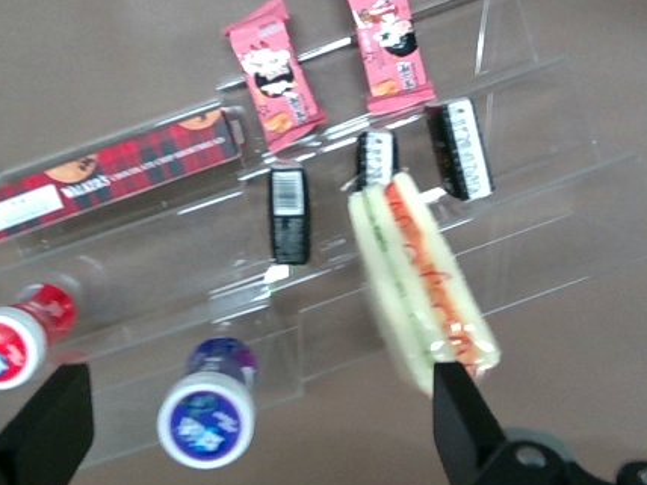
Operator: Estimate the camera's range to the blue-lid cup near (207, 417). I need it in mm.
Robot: 345 millimetres
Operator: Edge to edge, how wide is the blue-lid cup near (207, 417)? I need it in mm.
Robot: 54 millimetres
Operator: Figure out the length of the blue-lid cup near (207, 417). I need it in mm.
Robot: 87 millimetres
